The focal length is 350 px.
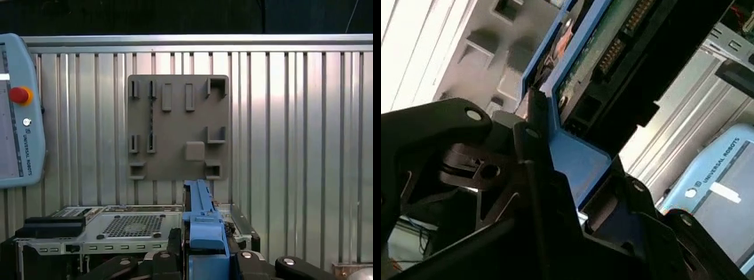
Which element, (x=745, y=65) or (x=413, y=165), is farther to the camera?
(x=745, y=65)

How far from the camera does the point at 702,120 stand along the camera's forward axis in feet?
1.735

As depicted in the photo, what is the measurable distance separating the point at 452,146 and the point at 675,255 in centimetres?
6.8

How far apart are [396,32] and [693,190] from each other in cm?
46.9

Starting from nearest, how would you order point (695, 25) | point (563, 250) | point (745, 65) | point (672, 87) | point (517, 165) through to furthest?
point (563, 250)
point (517, 165)
point (695, 25)
point (745, 65)
point (672, 87)

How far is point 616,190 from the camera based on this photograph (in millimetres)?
128

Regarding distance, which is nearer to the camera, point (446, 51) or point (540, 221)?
point (540, 221)

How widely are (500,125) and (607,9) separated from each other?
6.8cm

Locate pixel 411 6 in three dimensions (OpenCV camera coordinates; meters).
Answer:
(-0.192, -0.165, 0.424)

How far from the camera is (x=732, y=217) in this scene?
1.902 feet

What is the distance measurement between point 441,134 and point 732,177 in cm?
53.0

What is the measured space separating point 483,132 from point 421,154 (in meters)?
0.023

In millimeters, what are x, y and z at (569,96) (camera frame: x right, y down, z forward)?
(0, -18, 145)

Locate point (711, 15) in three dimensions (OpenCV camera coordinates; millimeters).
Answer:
(47, -41, 120)

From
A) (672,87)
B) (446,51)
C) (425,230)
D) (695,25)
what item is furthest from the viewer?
(425,230)

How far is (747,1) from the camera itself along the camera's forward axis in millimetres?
394

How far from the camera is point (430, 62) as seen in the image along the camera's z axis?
457mm

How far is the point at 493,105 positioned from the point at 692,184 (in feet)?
1.022

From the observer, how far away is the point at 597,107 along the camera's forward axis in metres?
0.133

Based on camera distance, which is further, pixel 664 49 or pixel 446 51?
pixel 446 51

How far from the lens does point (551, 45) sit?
218mm

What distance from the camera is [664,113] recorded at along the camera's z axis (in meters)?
0.518

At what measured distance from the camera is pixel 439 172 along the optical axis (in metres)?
0.101
